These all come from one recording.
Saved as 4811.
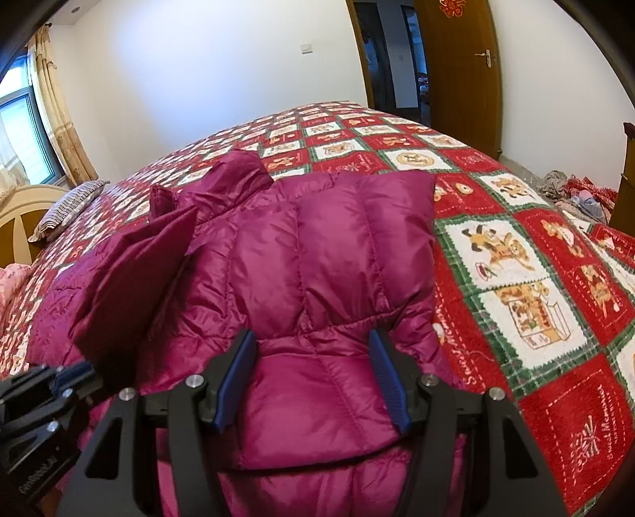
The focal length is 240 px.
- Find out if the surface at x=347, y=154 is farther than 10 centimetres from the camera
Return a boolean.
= true
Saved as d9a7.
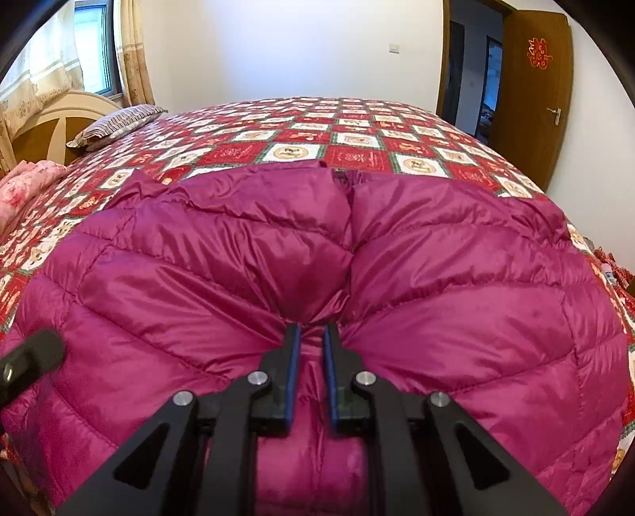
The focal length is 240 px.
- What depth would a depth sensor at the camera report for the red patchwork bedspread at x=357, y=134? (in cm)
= 38.8
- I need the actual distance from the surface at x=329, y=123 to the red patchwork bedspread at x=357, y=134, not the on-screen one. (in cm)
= 10.8
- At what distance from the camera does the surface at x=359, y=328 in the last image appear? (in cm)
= 11.5
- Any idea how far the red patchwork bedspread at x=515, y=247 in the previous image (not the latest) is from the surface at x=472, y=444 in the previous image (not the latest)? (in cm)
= 14.9
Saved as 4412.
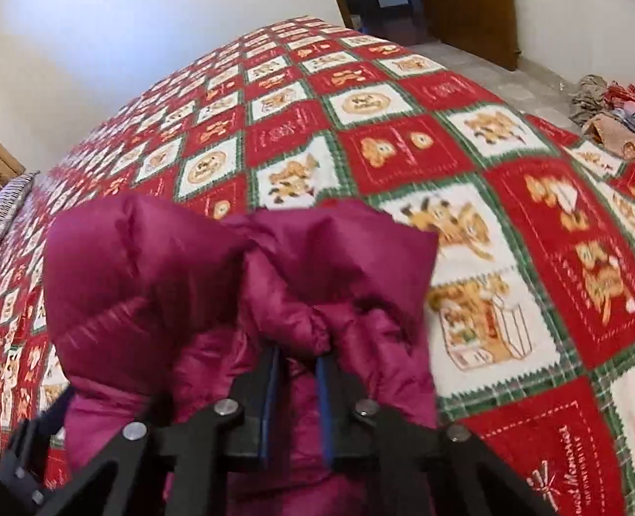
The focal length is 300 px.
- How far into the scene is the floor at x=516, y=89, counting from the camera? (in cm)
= 125.3
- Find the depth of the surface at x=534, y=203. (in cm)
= 15.9
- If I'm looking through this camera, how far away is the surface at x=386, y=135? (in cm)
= 24.0
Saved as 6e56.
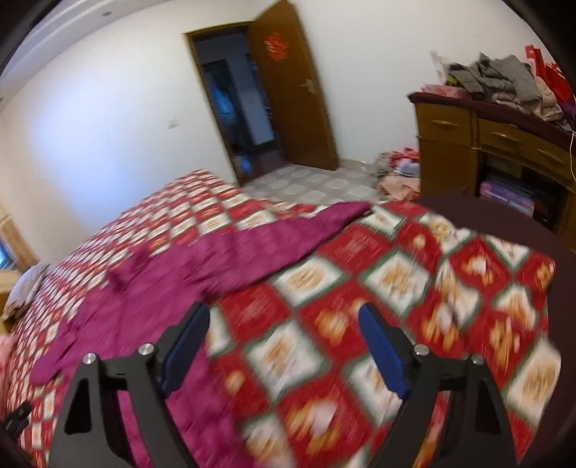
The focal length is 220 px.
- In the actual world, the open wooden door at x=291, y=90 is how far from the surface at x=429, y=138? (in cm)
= 165.6
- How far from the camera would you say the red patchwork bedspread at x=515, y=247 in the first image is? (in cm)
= 13.6
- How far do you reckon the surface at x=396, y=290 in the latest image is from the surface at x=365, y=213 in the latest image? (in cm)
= 17.1
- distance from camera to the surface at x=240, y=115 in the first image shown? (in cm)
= 145.2
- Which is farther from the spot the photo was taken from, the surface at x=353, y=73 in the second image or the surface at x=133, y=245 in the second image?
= surface at x=353, y=73 in the second image
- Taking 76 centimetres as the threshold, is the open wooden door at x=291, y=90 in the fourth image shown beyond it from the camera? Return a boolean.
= true
